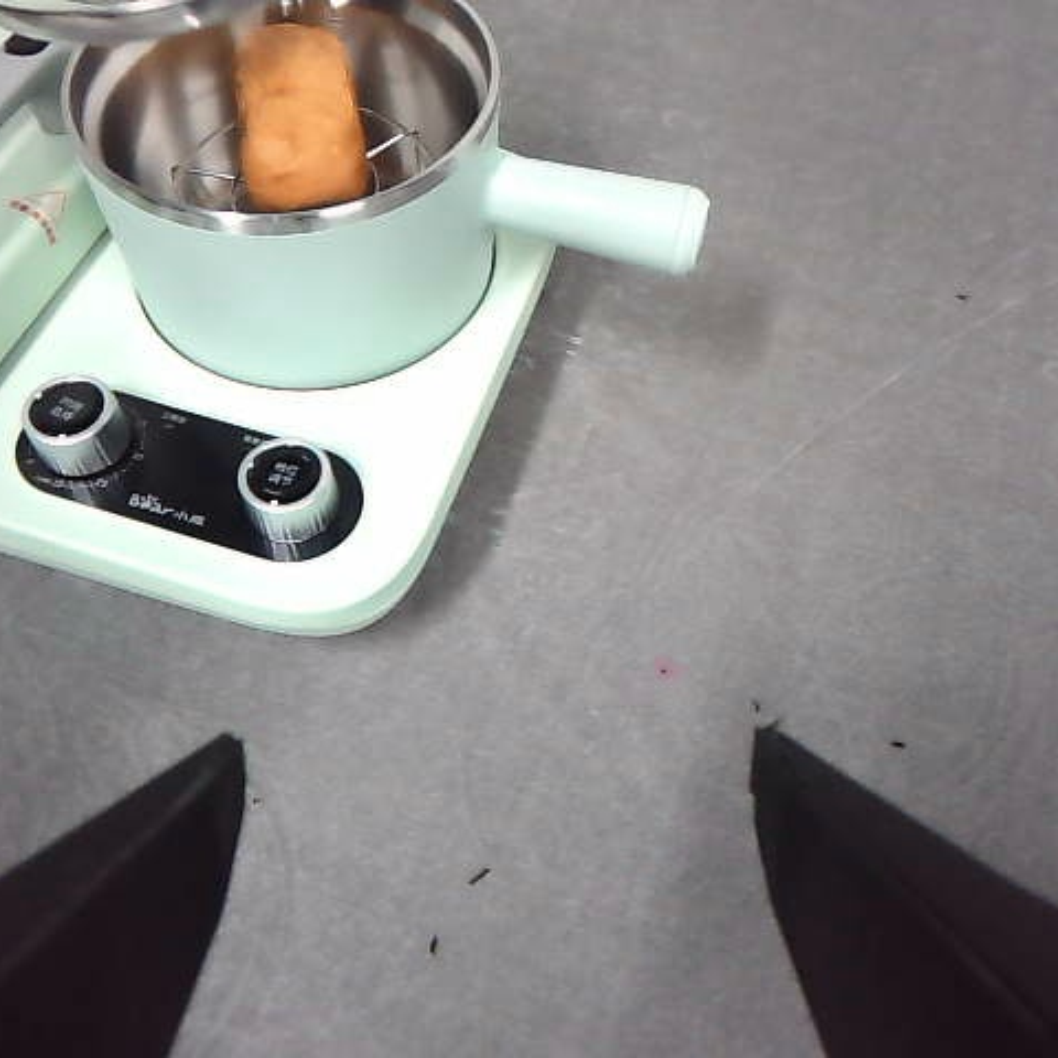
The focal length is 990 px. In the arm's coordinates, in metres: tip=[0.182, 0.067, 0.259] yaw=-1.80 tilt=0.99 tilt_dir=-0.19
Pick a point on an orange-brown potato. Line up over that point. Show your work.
Orange-brown potato: at (305, 115)
Where the gripper would land: below the picture
Gap right in the picture ≈ -0.075 m
Gap up in the picture ≈ 0.276 m
Picture right, in the arm's axes = (cos(yaw), sin(yaw)) = (cos(-1.80), sin(-1.80)) = (-0.227, -0.974)
Picture up, in the arm's axes = (-sin(yaw), cos(yaw)) = (0.974, -0.227)
Move = gap right * picture right + gap up * picture up = -0.075 * (-0.227, -0.974) + 0.276 * (0.974, -0.227) = (0.286, 0.010) m
Target = tip + move = (0.182, 0.067) + (0.286, 0.010) = (0.468, 0.077) m
Distance to move = sqrt(0.286^2 + 0.010^2) = 0.286 m
Lined up to begin with (within 0.02 m)? 0.286 >= 0.02, so no
